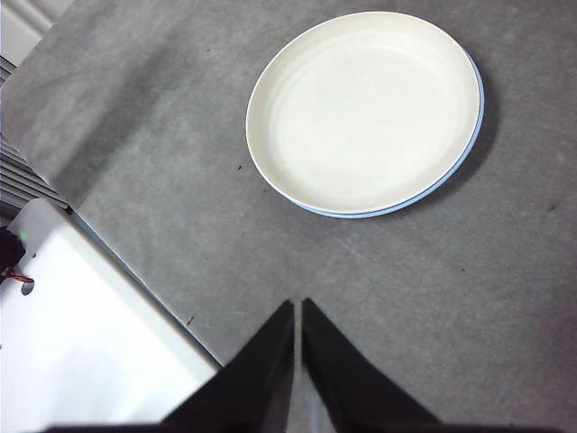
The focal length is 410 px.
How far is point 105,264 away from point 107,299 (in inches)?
1.63

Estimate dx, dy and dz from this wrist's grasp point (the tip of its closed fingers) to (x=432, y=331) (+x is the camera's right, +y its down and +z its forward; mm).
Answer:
(99, 56, 176)

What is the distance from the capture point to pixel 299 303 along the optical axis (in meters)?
0.34

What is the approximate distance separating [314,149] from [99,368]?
29.2cm

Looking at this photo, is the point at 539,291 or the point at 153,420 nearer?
the point at 539,291

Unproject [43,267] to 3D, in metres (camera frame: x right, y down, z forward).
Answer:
(-0.287, 0.059, 0.465)

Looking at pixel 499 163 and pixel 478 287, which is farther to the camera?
pixel 499 163

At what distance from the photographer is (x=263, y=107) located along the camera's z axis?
1.319 ft

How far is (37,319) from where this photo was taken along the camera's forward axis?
0.44 metres

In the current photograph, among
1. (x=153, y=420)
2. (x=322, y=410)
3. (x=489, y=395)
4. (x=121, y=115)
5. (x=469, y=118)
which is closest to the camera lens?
(x=322, y=410)

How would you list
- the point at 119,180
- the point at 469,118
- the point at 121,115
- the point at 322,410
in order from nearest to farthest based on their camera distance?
the point at 322,410 < the point at 469,118 < the point at 119,180 < the point at 121,115

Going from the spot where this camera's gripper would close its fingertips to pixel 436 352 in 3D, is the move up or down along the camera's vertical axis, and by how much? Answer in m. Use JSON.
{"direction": "down", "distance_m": 0.069}

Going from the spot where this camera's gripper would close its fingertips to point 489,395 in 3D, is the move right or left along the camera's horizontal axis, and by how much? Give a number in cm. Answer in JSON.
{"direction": "right", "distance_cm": 12.9}

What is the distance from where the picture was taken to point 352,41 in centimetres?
40.7

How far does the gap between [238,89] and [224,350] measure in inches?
11.06

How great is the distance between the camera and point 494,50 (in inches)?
14.38

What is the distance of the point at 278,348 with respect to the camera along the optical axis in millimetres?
91

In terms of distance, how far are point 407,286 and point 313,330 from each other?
23.5 cm

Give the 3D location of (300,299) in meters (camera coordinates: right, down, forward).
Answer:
(0.004, 0.072, 0.345)

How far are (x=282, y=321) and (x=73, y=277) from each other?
41.6cm

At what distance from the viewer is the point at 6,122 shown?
1.991ft

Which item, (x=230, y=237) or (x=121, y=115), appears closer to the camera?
(x=230, y=237)

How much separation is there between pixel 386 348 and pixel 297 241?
0.12m

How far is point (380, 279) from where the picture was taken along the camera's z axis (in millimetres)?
327

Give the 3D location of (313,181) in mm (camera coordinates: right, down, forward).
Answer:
(16, -31, 371)

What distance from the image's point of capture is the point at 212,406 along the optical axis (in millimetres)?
71

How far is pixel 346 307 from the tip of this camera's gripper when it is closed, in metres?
0.21
